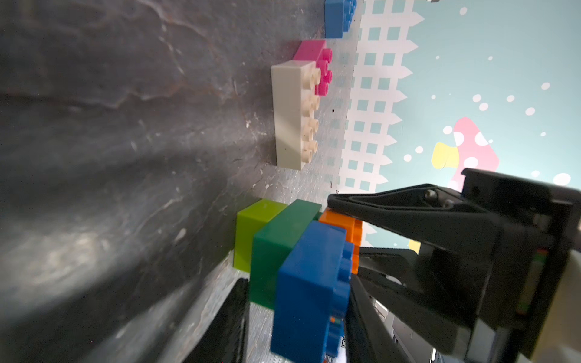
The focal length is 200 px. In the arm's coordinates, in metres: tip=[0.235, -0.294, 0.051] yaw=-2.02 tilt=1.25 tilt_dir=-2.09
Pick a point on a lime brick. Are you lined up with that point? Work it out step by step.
Lime brick: pixel (253, 217)
Spot straight below the gripper: (272, 283)
Offset right in the picture: about 0.019 m (as if seen from straight overhead; perspective puts the point's pixel left of the landing spot)
Offset up in the picture: about 0.019 m
Picture right, in the arm's axes = (cos(yaw), sin(yaw)) = (cos(-2.02), sin(-2.02)) = (-0.434, -0.901)
Picture up, in the arm's axes = (-sin(yaw), cos(yaw)) = (0.901, -0.434)
Move = offset right * picture right + offset up * picture up = 0.019 * (-0.434, -0.901) + 0.019 * (0.901, -0.434) = (0.009, -0.025) m
Target = tip + move = (0.235, -0.294) + (0.009, -0.025) = (0.244, -0.319) m
Length of the move = sqrt(0.009^2 + (-0.025)^2) = 0.027 m
Lined up (within 0.02 m)? 0.027 >= 0.02, so no
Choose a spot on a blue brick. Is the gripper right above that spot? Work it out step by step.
Blue brick: pixel (313, 289)
Spot straight below the gripper: (272, 283)
Offset right in the picture: about -0.009 m (as if seen from straight overhead; perspective puts the point's pixel right of the landing spot)
Offset up in the picture: about 0.020 m (as if seen from straight overhead; perspective puts the point's pixel below the landing spot)
Picture right, in the arm's axes = (cos(yaw), sin(yaw)) = (cos(-2.02), sin(-2.02)) = (-0.434, -0.901)
Picture up, in the arm's axes = (-sin(yaw), cos(yaw)) = (0.901, -0.434)
Move = offset right * picture right + offset up * picture up = -0.009 * (-0.434, -0.901) + 0.020 * (0.901, -0.434) = (0.022, -0.001) m
Target = tip + move = (0.235, -0.294) + (0.022, -0.001) = (0.257, -0.295) m
Length of the move = sqrt(0.022^2 + (-0.001)^2) = 0.022 m
Lined up (within 0.02 m)? 0.022 >= 0.02, so no
